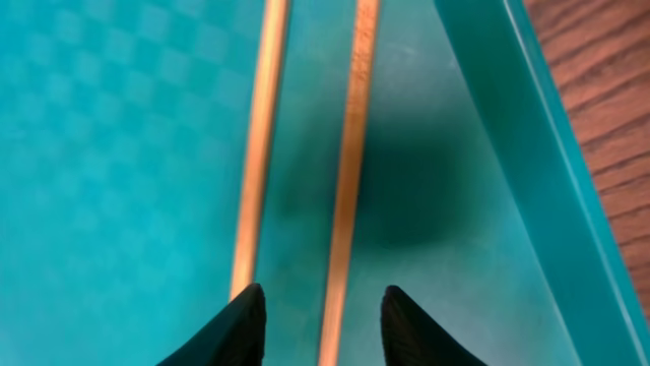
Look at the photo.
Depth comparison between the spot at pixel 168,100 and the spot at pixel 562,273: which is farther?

The spot at pixel 168,100.

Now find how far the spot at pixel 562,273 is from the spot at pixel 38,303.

About 221 mm.

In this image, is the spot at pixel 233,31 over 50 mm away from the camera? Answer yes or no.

Yes.

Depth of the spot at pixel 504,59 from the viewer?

About 92 mm.

